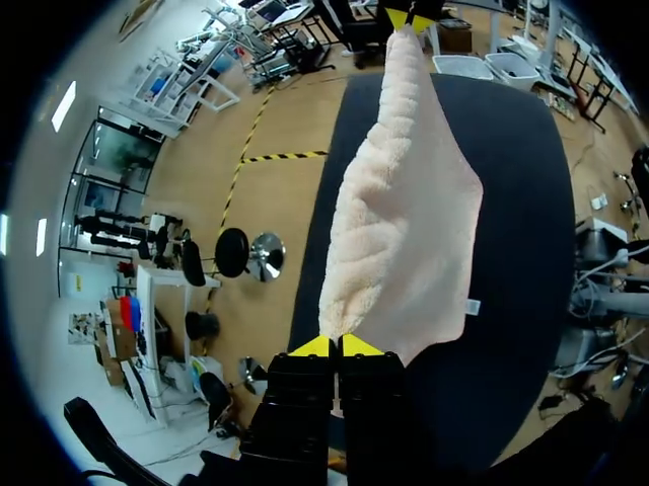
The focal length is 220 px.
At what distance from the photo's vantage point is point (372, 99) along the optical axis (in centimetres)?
49.6

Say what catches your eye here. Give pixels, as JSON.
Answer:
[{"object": "black tabletop", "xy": [528, 204]}, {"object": "towel", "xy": [415, 223]}]

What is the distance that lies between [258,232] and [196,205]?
1040 mm

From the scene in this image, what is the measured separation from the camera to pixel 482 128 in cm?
37.2

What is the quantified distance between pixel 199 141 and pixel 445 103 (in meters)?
2.818

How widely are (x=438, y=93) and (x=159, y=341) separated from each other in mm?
3176

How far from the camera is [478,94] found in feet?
1.220

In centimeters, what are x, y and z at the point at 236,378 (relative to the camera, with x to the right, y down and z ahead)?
(-80.6, 107.2, 144.5)

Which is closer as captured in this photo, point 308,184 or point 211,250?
point 308,184

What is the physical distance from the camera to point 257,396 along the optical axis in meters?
1.321

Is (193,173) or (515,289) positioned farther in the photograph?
(193,173)

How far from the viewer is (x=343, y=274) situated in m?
0.114

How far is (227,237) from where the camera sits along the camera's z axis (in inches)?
46.06

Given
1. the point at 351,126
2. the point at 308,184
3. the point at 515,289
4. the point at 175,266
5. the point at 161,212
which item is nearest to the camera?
the point at 515,289

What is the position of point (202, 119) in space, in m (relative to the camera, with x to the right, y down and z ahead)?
(-1.834, -1.843, 2.191)

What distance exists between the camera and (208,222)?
5.819ft

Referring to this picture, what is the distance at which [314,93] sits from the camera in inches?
57.63

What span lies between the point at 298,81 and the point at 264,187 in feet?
3.778
